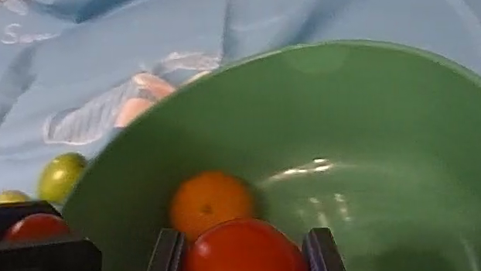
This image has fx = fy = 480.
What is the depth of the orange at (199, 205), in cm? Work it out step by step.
Actual span ≈ 4.5 cm
Edge pixels: (169, 217), (248, 186)
Span in pixels = √((248 − 169)² + (217 − 186)²) = 85 px
Depth = focal length × actual span ÷ span in pixels = 480 × 4.5 ÷ 85 = 25.4 cm
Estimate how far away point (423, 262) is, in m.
0.205
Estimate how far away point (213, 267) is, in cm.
10.4
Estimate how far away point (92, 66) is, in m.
0.486
